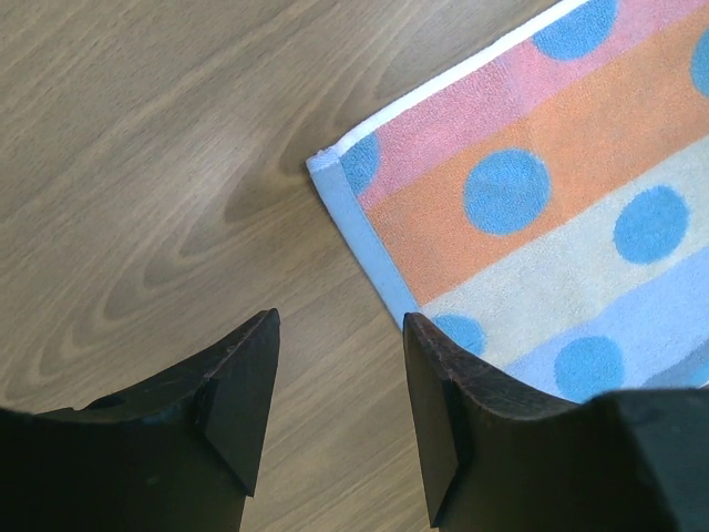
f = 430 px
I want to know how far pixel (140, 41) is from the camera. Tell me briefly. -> The range from the camera to pixel (140, 41) is 183 millimetres.
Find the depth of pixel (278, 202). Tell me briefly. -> Relative to the camera, pixel (278, 202) sits at a depth of 210 millimetres.
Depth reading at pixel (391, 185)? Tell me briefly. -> The camera is separated from pixel (391, 185) by 216 millimetres.
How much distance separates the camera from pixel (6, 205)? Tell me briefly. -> The distance between the lens and pixel (6, 205) is 192 millimetres.
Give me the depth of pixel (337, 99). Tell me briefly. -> From where the picture was taken, pixel (337, 99) is about 201 millimetres away.
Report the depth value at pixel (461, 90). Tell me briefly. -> From the lens, pixel (461, 90) is about 208 millimetres away.
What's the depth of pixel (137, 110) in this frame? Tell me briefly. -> Looking through the camera, pixel (137, 110) is about 190 millimetres away.
